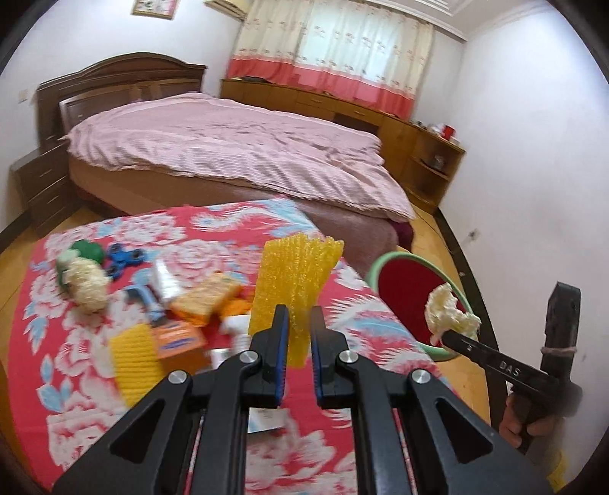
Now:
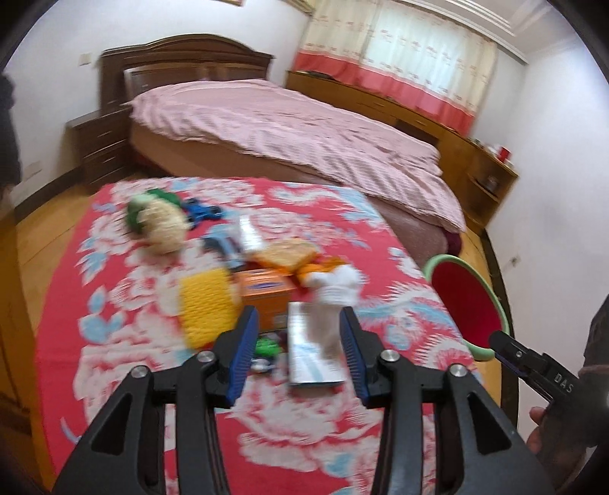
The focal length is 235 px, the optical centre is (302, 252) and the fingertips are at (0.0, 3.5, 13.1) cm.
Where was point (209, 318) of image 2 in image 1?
[139, 377]
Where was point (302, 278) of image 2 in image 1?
[222, 322]
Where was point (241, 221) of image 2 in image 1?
[157, 266]
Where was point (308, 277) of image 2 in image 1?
[223, 324]
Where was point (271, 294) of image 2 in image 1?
[183, 353]
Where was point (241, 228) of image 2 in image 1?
[157, 274]
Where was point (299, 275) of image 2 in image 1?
[220, 317]
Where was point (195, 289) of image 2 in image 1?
[123, 349]
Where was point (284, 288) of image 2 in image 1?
[196, 345]
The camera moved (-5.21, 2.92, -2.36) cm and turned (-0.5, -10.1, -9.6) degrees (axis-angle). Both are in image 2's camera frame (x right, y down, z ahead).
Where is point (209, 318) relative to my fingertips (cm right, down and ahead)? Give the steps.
Same point in image 1: (139, 377)
Lens distortion: too large to triangulate
Estimated depth ≈ 21.1 cm
Right of the camera ≈ -9.0 cm
Down from the camera ≈ 6.5 cm
From the fingertips = (right, down, depth) − fingertips = (-9.0, 6.5, 21.1) − (0.0, 3.5, 13.1) = (-9.0, 3.0, 8.0) cm
Would the fingertips close on that exact spot? no
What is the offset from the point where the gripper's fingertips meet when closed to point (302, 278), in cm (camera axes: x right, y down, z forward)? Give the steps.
Same point in image 1: (222, 322)
Lens distortion: too large to triangulate
Estimated depth ≈ 27.0 cm
Right of the camera = (x − centre x) × depth / focal length = (302 − 302) × 27.0 / 235 = 0.0 cm
Down from the camera = (y − centre y) × depth / focal length = (278 − 252) × 27.0 / 235 = 3.0 cm
From the fingertips = (right, down, depth) − fingertips = (0.0, 3.0, 27.0) − (0.0, 3.5, 13.1) = (0.0, -0.5, 13.9) cm
Would the fingertips close on that exact spot? no
